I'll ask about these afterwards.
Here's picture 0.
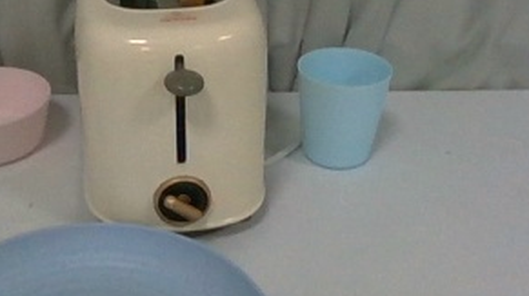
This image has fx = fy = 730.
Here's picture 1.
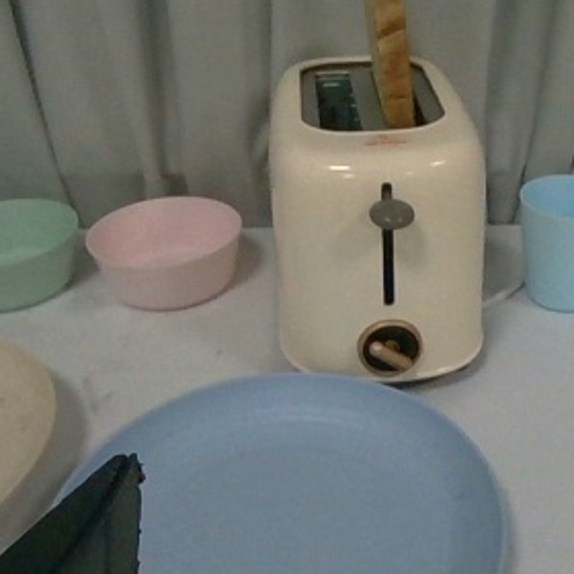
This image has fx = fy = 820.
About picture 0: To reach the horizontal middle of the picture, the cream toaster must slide right.
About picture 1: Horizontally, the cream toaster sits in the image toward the right.
